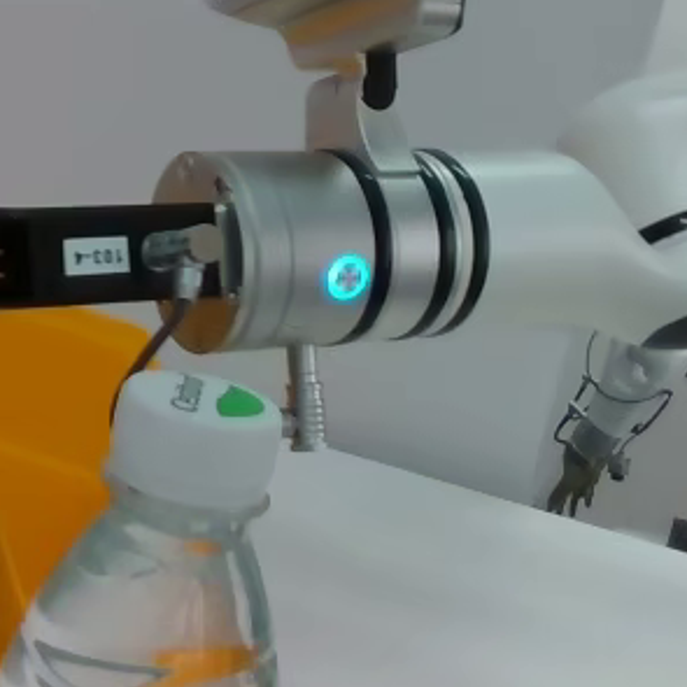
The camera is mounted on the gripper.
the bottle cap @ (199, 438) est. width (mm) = 30
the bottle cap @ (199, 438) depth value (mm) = 254
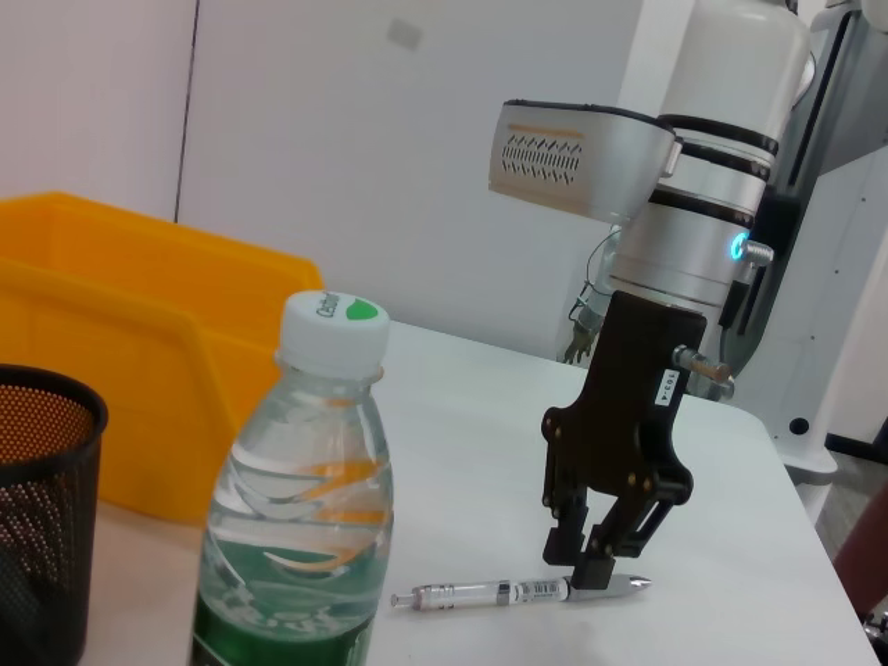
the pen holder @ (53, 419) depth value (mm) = 342
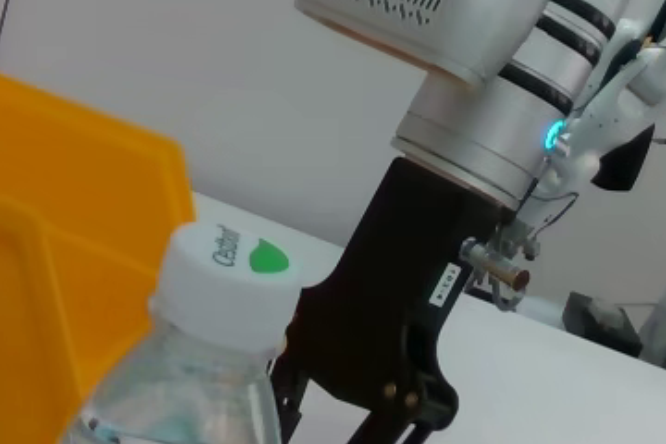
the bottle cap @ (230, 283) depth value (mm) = 238
